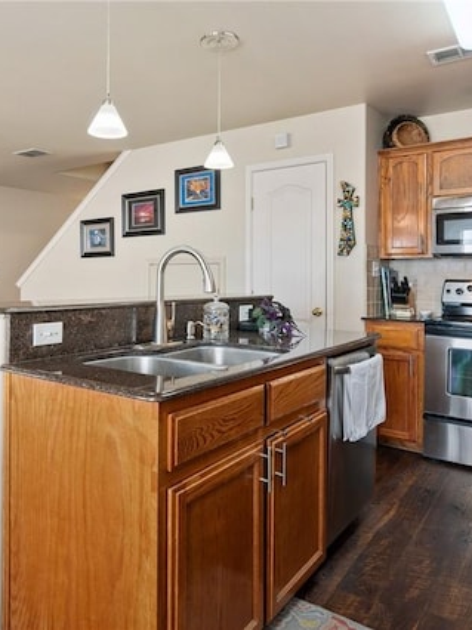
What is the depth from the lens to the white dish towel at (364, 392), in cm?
225.0
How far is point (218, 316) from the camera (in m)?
2.496
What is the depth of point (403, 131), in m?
4.008
